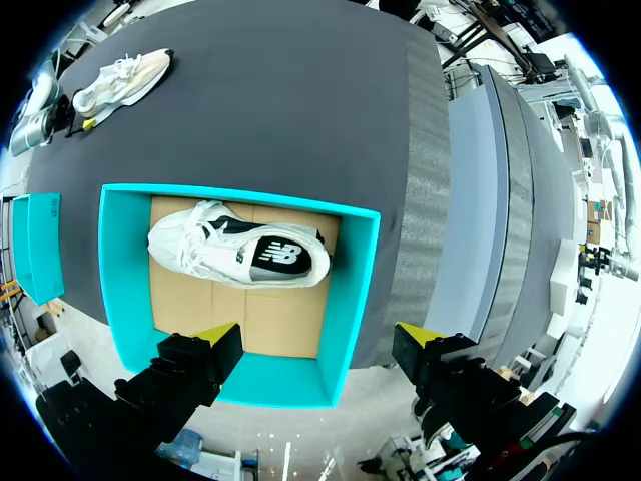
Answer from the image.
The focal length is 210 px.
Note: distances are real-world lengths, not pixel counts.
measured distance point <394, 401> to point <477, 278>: 160cm
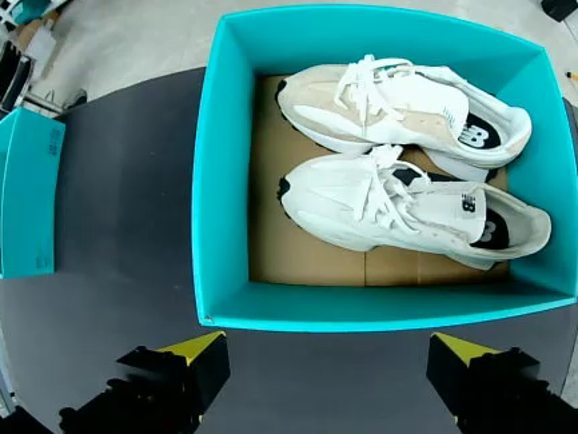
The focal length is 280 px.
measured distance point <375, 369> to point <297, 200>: 24cm
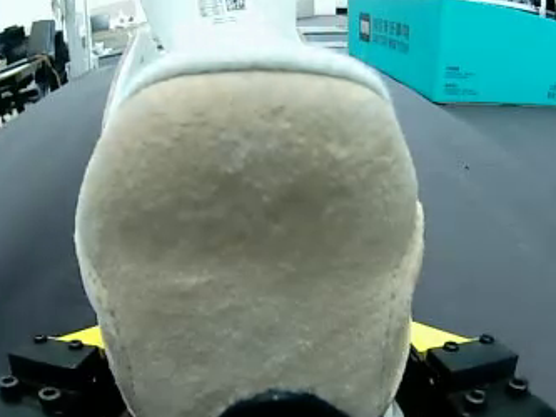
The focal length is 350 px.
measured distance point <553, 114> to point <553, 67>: 7cm
